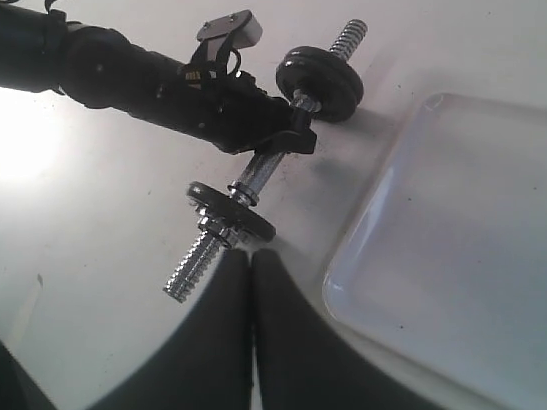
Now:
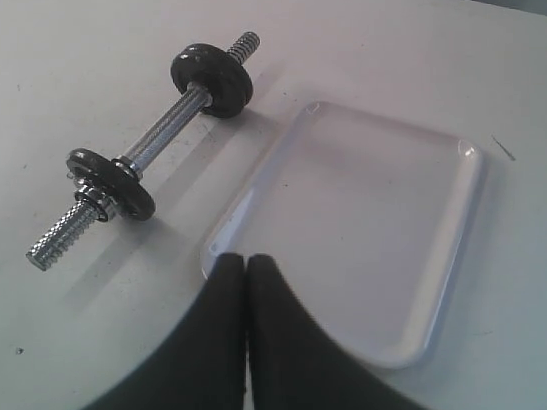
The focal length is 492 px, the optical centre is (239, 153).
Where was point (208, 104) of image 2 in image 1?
[317, 109]
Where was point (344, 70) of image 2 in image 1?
[469, 48]
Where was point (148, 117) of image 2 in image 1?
hidden
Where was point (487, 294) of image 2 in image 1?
out of view
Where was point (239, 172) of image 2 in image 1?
[356, 185]
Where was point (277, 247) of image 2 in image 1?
[405, 272]
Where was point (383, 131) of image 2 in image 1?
[523, 122]
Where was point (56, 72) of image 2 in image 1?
hidden
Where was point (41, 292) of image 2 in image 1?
[177, 322]
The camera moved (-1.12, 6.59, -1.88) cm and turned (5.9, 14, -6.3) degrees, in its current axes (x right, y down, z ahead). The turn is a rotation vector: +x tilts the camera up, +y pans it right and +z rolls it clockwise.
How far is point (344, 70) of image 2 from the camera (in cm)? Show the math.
In image 1: (469, 48)
Lens distortion: small
Corrected for the turn = (469, 48) rotated by (-5.9, -14, 6.3) degrees = (340, 123)
Parallax in y = 123 - 70 = 53 px
Pixels from centre = 123 - 153 = -30 px
Depth = (focal length · move down - pixels from centre · move ahead) / parallax = (492 · 6.59 - (-30) · (-1.88)) / 53 = (3242.28 - 56.4) / 53 = 3185.88 / 53 = 60.1 cm
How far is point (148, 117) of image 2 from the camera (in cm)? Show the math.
In image 1: hidden, so can't triangulate
Depth ≈ 56.2 cm
